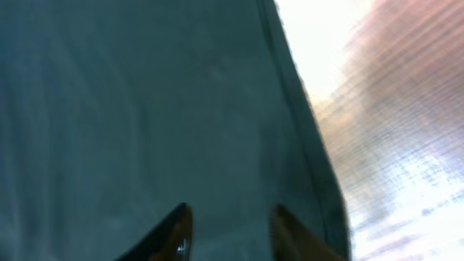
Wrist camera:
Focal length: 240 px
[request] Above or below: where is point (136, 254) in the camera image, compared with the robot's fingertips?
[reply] In the camera image, point (136, 254) is below the robot's fingertips.
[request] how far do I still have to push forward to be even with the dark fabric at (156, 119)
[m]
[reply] 0.085 m.
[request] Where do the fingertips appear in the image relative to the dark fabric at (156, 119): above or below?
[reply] In the image, the fingertips are below the dark fabric at (156, 119).
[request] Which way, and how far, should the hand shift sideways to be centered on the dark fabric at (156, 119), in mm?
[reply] Approximately 53 mm left.
